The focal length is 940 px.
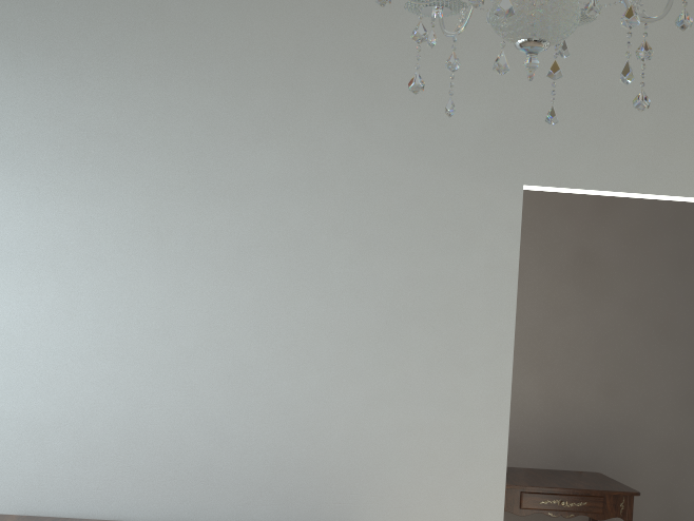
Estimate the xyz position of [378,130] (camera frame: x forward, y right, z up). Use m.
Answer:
(3.59, 0.12, 0.50)

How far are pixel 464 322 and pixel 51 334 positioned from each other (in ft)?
5.11

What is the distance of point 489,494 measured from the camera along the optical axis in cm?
359

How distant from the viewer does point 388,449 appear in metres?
3.55

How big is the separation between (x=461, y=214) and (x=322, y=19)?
914mm

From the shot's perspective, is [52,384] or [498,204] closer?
[52,384]

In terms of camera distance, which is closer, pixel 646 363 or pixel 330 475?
pixel 330 475

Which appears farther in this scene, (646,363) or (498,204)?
(646,363)

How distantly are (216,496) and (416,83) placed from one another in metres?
2.26

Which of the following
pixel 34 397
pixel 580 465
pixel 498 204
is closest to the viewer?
pixel 34 397

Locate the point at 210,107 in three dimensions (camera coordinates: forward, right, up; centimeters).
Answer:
(352, -52, 58)

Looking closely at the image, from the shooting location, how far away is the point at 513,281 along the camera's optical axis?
3631 millimetres

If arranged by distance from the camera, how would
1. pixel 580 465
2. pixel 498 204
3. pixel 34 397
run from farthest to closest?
pixel 580 465, pixel 498 204, pixel 34 397

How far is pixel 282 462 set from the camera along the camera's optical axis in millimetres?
3496

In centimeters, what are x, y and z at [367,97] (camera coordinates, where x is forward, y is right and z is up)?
(359, 8, 62)

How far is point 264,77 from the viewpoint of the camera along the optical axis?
3544 mm

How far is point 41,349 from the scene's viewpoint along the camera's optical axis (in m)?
3.40

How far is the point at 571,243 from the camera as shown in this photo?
535 cm

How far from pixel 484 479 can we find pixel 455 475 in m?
0.11

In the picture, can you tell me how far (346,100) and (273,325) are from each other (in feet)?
2.94

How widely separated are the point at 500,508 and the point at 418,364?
2.07ft

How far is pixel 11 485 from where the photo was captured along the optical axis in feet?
11.1

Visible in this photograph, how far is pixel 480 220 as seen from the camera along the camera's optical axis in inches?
143
